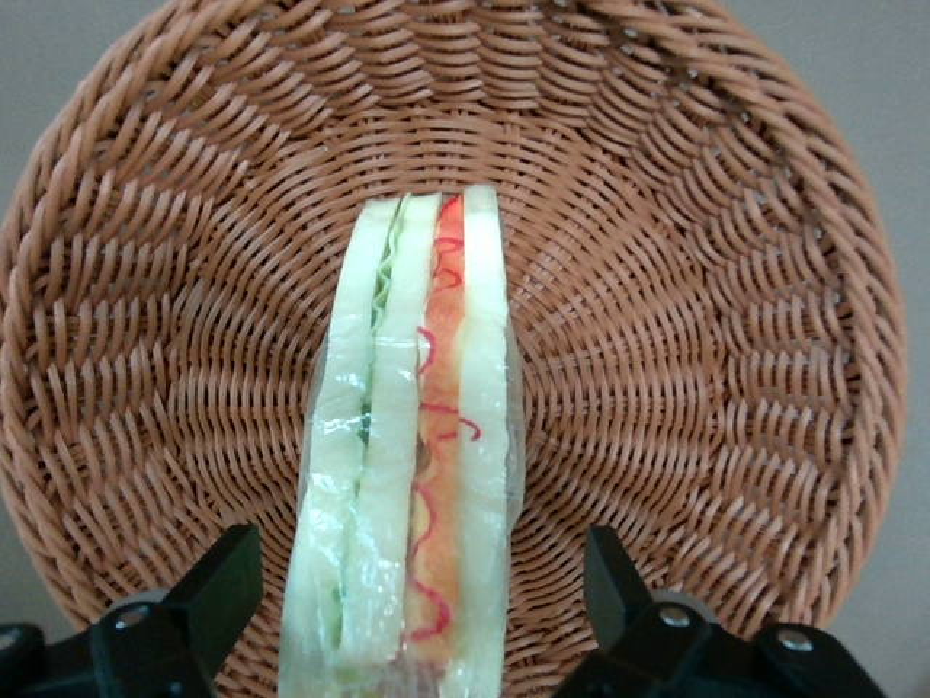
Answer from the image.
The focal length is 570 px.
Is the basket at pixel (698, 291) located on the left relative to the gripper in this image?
Nope
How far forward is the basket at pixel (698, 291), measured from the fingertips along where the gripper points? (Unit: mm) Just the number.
61
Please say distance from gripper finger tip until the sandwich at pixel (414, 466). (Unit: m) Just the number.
0.041
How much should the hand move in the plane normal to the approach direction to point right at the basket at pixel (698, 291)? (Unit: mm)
right by 99, then up by 68
